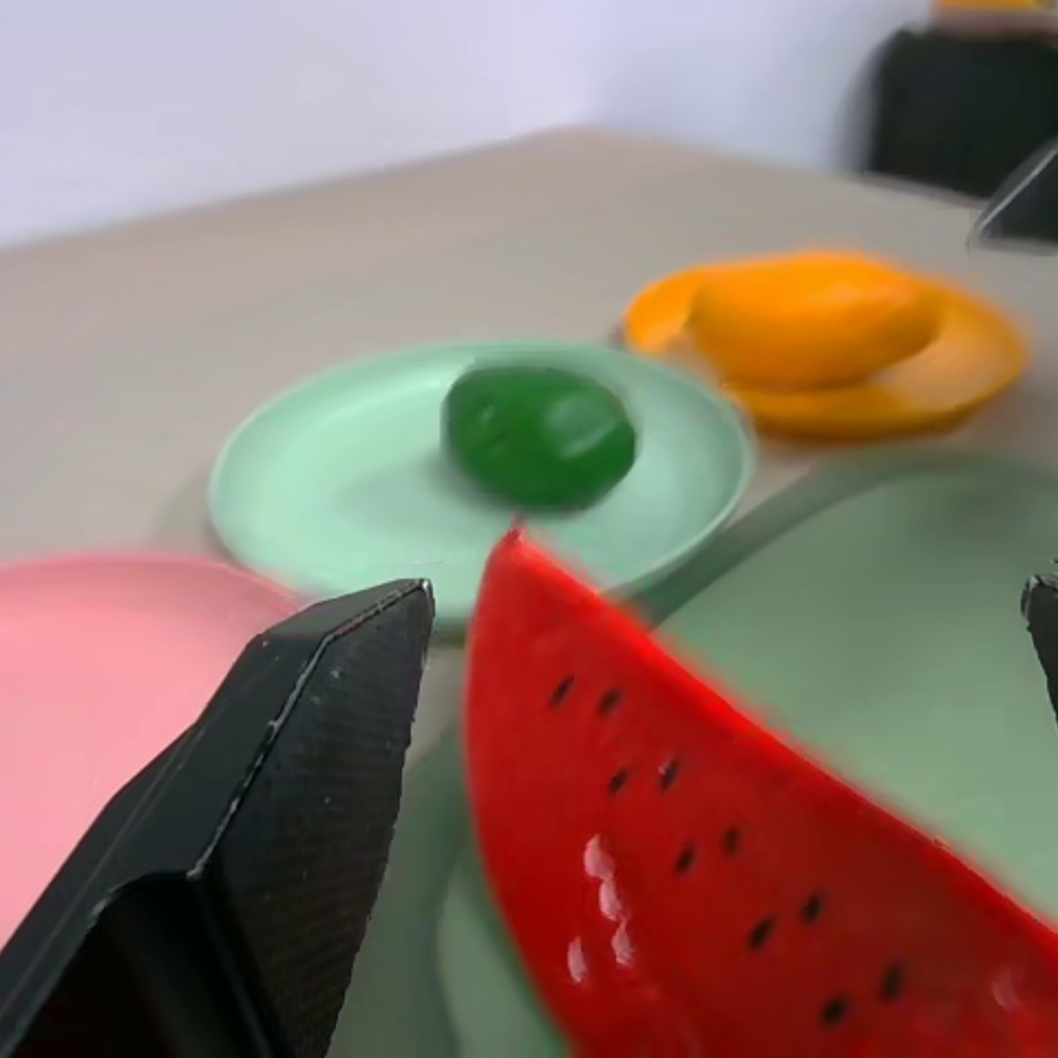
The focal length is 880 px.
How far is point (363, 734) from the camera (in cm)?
8.0
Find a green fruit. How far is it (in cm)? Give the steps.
Location: (542, 438)
Edges: (442, 438), (635, 438)
Size in pixels = 635 - 442 = 193 px
Real size: about 6.8 cm
Distance = focal length * real size / size in pixels = 880 * 6.8 / 193 = 31.0 cm
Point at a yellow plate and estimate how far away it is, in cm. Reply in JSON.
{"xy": [977, 356], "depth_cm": 41.7}
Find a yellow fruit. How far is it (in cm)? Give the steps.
Location: (807, 319)
Edges: (688, 320), (939, 320)
Size in pixels = 939 - 688 = 251 px
Real size: about 11.2 cm
Distance = focal length * real size / size in pixels = 880 * 11.2 / 251 = 39.3 cm
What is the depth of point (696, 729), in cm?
14.2
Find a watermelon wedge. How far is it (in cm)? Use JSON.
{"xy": [623, 882], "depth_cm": 15.1}
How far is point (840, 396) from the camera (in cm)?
38.0
